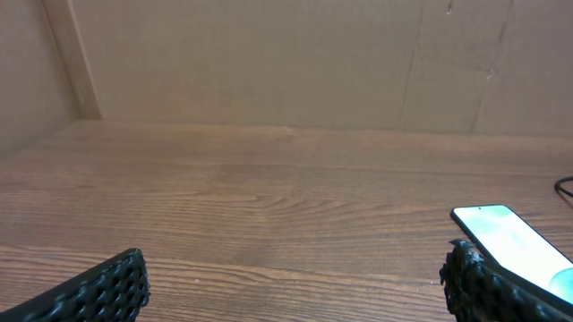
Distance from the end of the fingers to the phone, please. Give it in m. approximately 0.338 m
